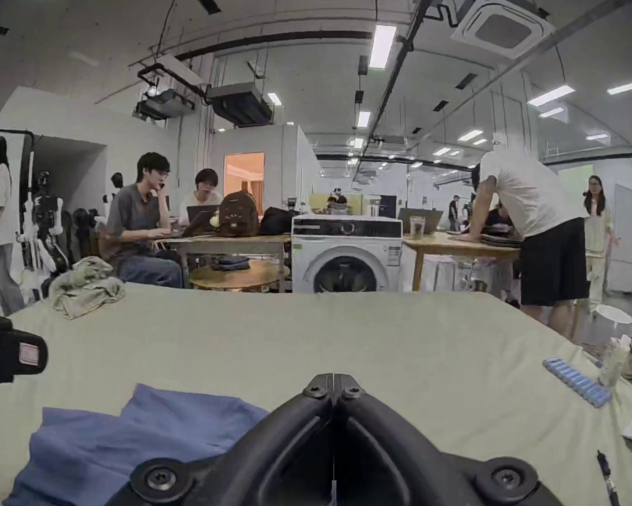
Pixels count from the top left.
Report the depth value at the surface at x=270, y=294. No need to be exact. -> 37 inches
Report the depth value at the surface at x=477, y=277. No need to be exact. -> 82 inches
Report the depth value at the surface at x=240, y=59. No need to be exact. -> 200 inches
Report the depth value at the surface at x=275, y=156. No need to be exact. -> 236 inches
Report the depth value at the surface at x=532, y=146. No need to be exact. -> 170 inches
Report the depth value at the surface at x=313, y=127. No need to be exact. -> 312 inches
